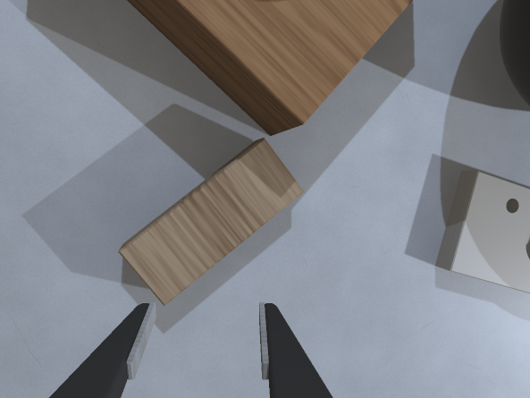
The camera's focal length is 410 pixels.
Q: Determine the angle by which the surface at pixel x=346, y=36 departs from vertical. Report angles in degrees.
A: 90°
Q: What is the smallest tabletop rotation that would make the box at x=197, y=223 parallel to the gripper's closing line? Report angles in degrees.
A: 38°
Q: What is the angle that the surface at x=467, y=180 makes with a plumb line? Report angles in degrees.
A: 0°
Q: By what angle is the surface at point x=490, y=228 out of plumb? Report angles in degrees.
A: 90°
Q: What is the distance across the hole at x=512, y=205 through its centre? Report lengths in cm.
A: 0.7 cm
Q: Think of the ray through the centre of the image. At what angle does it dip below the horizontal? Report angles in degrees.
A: 76°
